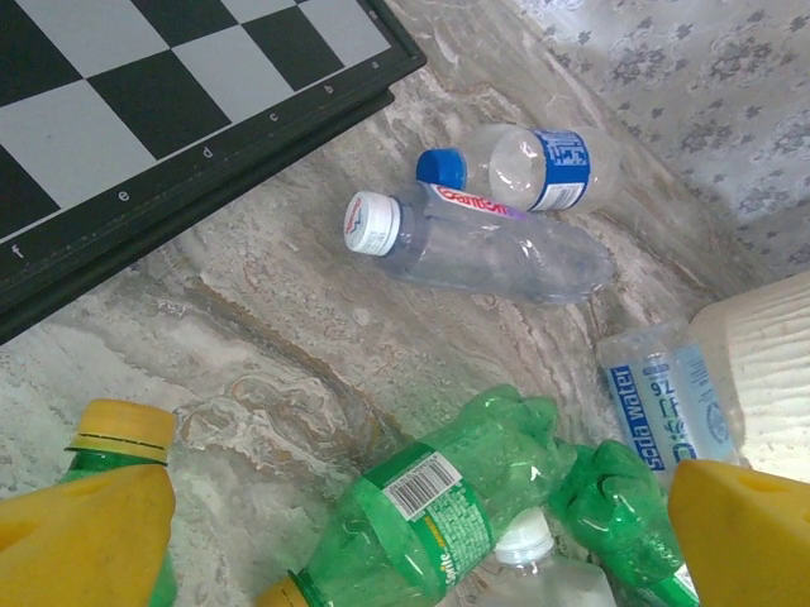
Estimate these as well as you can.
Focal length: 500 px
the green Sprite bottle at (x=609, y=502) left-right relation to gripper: Right.
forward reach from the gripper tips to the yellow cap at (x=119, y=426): 5.9 centimeters.
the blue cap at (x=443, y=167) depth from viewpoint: 29.3 centimeters.
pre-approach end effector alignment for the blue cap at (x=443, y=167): 1.5 centimeters to the right, 1.8 centimeters up.
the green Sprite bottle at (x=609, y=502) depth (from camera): 26.8 centimeters.
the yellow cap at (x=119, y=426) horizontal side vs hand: Left.
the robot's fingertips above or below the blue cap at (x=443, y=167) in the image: Below.
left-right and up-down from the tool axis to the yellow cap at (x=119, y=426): 9.8 centimeters to the left, 3.5 centimeters down.
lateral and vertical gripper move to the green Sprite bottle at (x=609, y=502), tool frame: 10.5 centimeters to the right, 14.1 centimeters down.
